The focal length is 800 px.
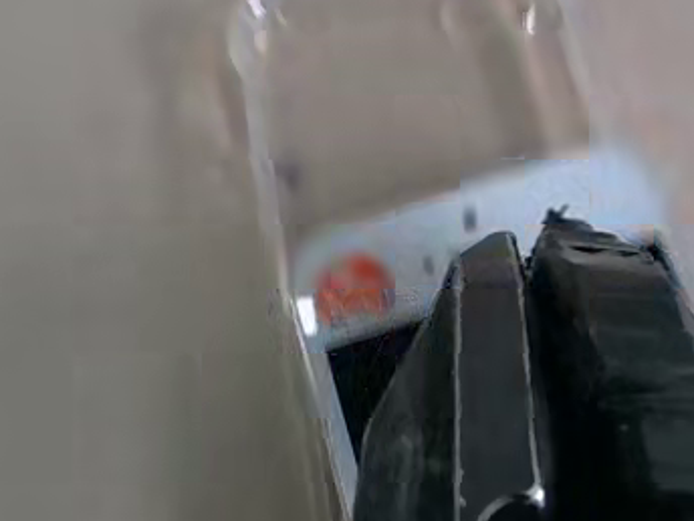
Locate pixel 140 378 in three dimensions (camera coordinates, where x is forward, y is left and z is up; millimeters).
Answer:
(126, 31, -17)

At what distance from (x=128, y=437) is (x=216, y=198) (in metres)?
0.04

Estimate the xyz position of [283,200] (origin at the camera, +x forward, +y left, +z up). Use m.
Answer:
(0.132, 0.010, 0.010)

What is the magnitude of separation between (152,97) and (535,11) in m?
0.07

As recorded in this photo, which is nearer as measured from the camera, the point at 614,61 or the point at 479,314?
the point at 479,314

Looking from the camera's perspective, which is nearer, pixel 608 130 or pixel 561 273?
pixel 561 273

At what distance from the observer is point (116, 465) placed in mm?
123

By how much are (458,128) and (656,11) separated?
4.3cm

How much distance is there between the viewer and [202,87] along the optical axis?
14.0 cm

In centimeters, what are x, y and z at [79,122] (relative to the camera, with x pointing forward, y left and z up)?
(14.0, 4.5, 2.4)

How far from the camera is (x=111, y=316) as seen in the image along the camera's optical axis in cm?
13.0

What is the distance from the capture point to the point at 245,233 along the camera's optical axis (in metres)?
0.13

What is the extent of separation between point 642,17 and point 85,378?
4.36 inches

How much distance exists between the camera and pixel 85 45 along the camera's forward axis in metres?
0.14

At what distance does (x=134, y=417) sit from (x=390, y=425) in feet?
0.22

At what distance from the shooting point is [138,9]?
14.5cm

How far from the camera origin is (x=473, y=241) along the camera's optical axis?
0.12 m

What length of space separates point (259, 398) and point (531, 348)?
63 millimetres

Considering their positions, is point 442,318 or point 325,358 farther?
point 325,358

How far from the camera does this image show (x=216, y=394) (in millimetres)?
124

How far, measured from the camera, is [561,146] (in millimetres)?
129
